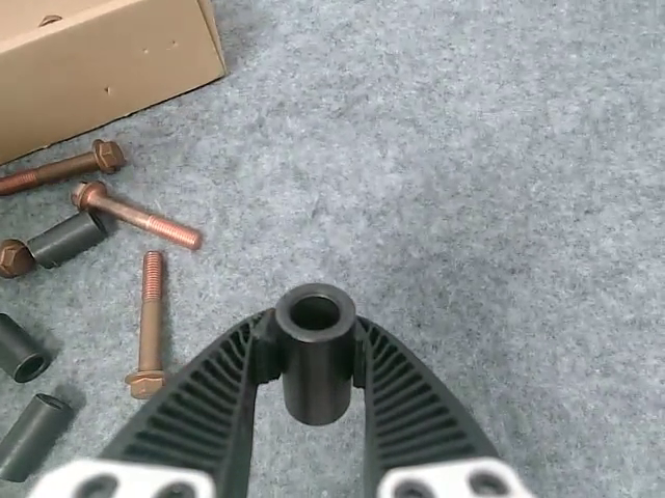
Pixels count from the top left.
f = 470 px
The spot at 635,305 further away than the held sleeve near 315,363? Write 1 for yes and 0 for no.
1
Depth-wise, the spot at 61,241 or the spot at 84,133: which comes first?
the spot at 61,241
Tell me how far into the scene the spot at 330,29 sits, measured from the camera.
12.3 in
Kindly provide the distance between the spot at 180,115 and the held sleeve near 315,363.
9.0 in
How much distance separates the camera from the spot at 443,303?
9.3 in
Find the distance between the spot at 235,103 and the camera.
11.5 in
How far away does the spot at 180,115 sit from the point where this was shot?
11.4 in
